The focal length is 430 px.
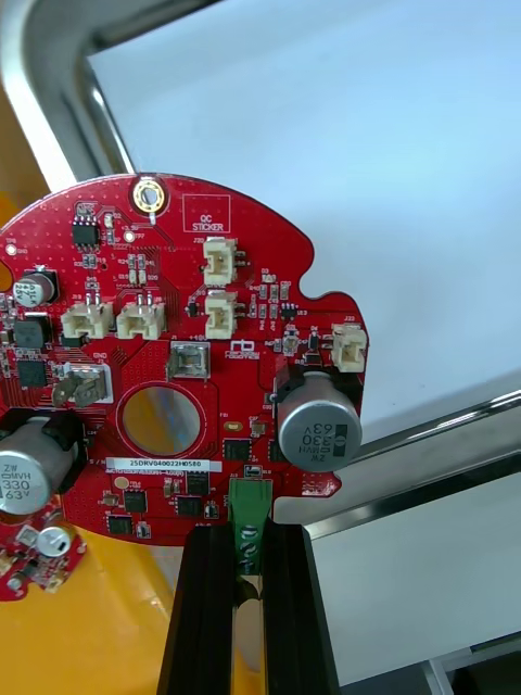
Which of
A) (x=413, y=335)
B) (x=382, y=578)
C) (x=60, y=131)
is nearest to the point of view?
(x=60, y=131)

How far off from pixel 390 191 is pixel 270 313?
0.400ft

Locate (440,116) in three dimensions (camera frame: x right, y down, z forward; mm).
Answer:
(82, -95, 182)

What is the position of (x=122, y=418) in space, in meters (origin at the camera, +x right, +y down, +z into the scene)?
(-0.033, 0.021, 0.108)

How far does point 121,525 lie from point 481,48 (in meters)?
0.225

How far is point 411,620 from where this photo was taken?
0.844ft

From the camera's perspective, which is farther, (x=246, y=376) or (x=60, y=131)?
(x=60, y=131)

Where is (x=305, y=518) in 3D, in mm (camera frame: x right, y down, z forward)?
(27, 88, 205)

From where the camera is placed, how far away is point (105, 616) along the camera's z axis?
0.819 feet

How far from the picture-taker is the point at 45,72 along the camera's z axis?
156 millimetres

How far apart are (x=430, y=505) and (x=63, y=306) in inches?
8.79

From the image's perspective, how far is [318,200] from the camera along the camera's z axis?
0.190 m

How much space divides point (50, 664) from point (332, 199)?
31.1 cm

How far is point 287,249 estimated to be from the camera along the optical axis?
9.5cm

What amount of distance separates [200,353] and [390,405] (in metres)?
0.146

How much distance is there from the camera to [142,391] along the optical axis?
0.349 ft

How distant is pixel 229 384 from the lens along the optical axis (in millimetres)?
105

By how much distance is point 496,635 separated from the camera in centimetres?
26.2

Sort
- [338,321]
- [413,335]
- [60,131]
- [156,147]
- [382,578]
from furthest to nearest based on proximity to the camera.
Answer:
[382,578], [413,335], [156,147], [60,131], [338,321]

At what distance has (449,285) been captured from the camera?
20.2 cm

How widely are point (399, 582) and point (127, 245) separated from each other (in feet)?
0.834

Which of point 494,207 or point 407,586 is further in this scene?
point 407,586

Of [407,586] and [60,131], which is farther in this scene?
[407,586]
